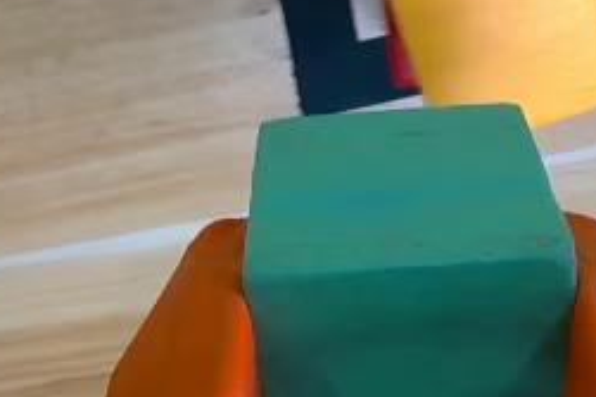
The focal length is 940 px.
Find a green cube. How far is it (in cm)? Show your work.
Pixel: (411, 274)
Opposite edges: (251, 306), (576, 287)
Apparent size = √((576 - 251)² + (306 - 287)²) = 326 px
Physical size ≈ 3.9 cm
Depth = focal length × physical size / apparent size = 940 × 3.9 / 326 = 11.2 cm
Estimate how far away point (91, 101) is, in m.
0.270
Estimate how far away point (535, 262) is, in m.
0.111
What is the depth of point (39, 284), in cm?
29.9
